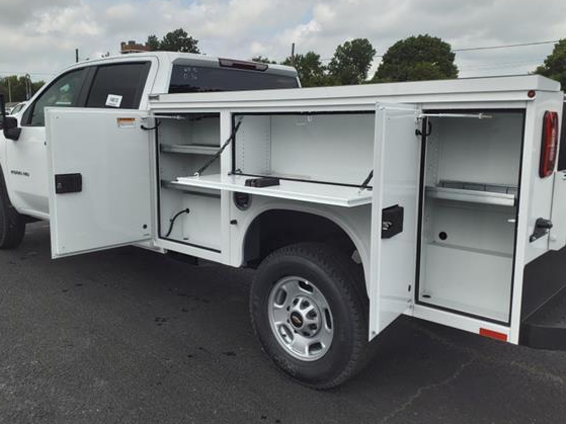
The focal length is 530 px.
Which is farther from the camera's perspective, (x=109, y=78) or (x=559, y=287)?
(x=109, y=78)

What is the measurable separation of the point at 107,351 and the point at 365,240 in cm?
211

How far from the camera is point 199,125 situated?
4509 millimetres

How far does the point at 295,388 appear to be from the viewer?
11.1 ft

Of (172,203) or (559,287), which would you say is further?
(172,203)

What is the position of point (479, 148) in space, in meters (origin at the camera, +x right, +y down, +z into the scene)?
(1.06, -0.35, 2.89)

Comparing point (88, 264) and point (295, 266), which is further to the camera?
point (88, 264)

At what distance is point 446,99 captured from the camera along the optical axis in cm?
264

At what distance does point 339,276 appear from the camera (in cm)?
303

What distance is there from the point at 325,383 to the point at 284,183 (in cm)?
126

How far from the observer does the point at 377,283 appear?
2.68 m

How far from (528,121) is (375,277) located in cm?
101

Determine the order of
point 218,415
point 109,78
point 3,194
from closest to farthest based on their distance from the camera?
point 218,415 < point 109,78 < point 3,194

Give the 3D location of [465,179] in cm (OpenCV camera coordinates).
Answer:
(100, -18, 295)

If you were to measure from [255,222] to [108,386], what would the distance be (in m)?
1.41

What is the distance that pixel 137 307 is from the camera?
473 cm

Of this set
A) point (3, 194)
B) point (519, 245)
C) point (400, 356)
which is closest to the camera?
point (519, 245)

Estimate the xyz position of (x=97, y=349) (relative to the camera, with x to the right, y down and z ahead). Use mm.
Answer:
(-1355, 1006, 3870)

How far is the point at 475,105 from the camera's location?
8.39 ft

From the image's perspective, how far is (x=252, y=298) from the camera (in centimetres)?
351

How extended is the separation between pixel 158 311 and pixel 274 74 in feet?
9.11

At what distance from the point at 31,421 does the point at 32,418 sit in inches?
1.1

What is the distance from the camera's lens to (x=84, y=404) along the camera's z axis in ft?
10.3
